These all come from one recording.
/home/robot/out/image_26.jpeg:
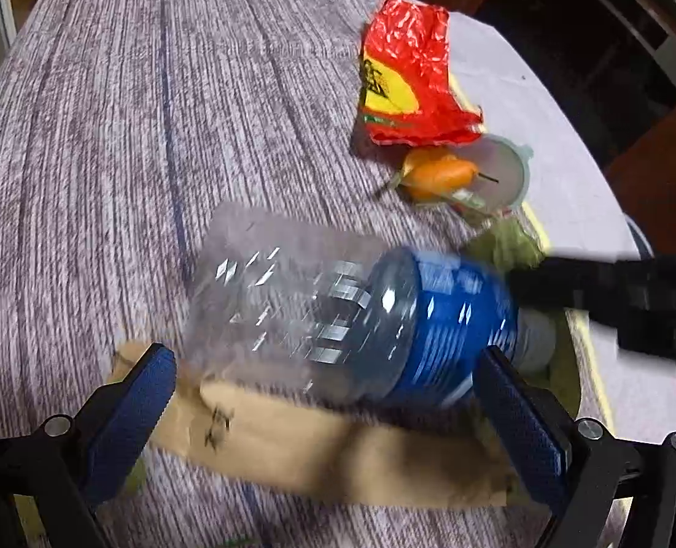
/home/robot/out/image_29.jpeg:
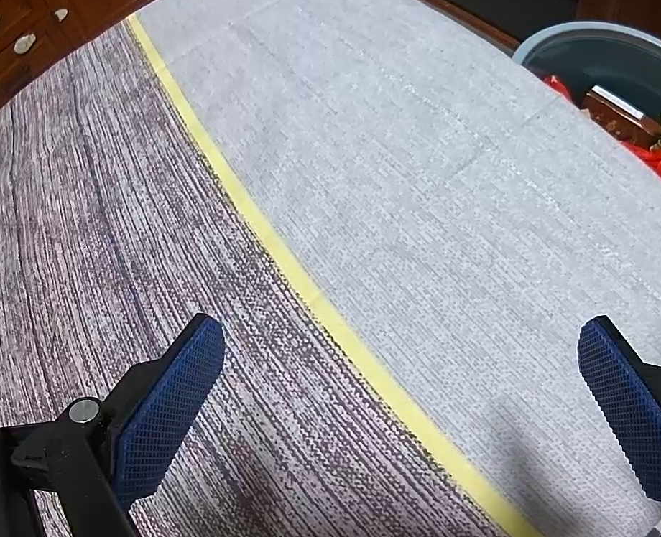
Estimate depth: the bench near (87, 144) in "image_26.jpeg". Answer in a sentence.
The bench near (87, 144) in "image_26.jpeg" lies at roughly 16.1 cm from the camera.
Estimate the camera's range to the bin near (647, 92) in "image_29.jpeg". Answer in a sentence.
The camera depth at the bin near (647, 92) in "image_29.jpeg" is 34.3 cm.
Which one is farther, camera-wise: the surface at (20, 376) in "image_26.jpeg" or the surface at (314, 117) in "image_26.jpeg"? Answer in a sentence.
Of the surface at (20, 376) in "image_26.jpeg" and the surface at (314, 117) in "image_26.jpeg", the one sitting further away is the surface at (314, 117) in "image_26.jpeg".
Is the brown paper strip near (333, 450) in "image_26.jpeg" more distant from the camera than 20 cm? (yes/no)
no
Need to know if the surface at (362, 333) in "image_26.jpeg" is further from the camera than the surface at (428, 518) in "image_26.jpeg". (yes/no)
no
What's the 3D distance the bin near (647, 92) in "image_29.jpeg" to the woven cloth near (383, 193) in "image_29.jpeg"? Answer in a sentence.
The straight-line distance between the bin near (647, 92) in "image_29.jpeg" and the woven cloth near (383, 193) in "image_29.jpeg" is 34.4 cm.
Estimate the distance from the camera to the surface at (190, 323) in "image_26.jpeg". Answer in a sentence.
Looking through the camera, the surface at (190, 323) in "image_26.jpeg" is about 14.9 cm away.
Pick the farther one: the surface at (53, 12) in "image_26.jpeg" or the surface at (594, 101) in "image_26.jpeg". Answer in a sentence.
For the surface at (53, 12) in "image_26.jpeg" versus the surface at (594, 101) in "image_26.jpeg", the deeper object is the surface at (594, 101) in "image_26.jpeg".
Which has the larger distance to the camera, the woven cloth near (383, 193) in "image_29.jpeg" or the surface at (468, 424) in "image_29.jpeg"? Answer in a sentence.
For the woven cloth near (383, 193) in "image_29.jpeg" versus the surface at (468, 424) in "image_29.jpeg", the deeper object is the woven cloth near (383, 193) in "image_29.jpeg".
